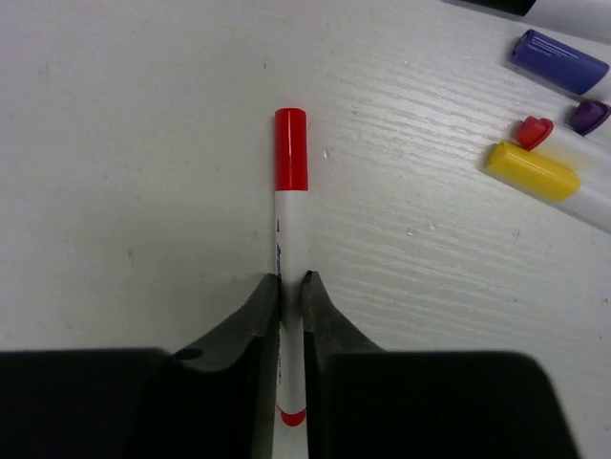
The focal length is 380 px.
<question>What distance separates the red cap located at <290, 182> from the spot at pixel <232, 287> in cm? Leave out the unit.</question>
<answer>4.9</answer>
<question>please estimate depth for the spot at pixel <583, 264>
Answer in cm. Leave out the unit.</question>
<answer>15.0</answer>
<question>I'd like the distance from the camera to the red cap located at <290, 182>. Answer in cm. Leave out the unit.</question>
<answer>14.3</answer>
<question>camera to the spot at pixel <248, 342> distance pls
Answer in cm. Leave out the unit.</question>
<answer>8.0</answer>
